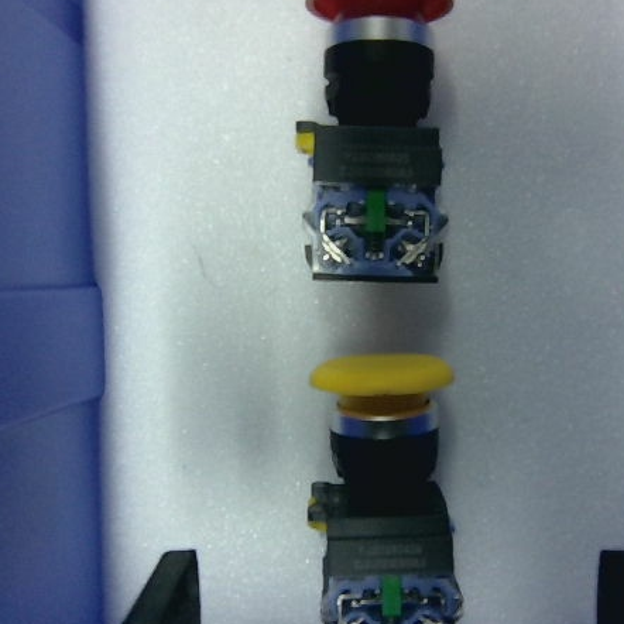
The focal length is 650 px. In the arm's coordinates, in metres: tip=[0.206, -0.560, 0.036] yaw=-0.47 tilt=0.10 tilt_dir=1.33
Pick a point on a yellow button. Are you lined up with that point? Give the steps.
Yellow button: at (376, 376)
Going straight down, the gripper lands at: (403, 551)
Offset right in the image: about -0.006 m
Offset up in the image: about 0.045 m
Image right, in the arm's axes = (cos(yaw), sin(yaw)) = (cos(-0.47), sin(-0.47)) = (0.892, -0.453)
Image up, in the arm's axes = (-sin(yaw), cos(yaw)) = (0.453, 0.892)
Move = offset right * image right + offset up * image up = -0.006 * (0.892, -0.453) + 0.045 * (0.453, 0.892) = (0.015, 0.043) m
Target = tip + move = (0.206, -0.560) + (0.015, 0.043) = (0.221, -0.517) m
Length of the move = sqrt(0.015^2 + 0.043^2) = 0.046 m
Lined up (within 0.02 m)? 0.046 >= 0.02, so no
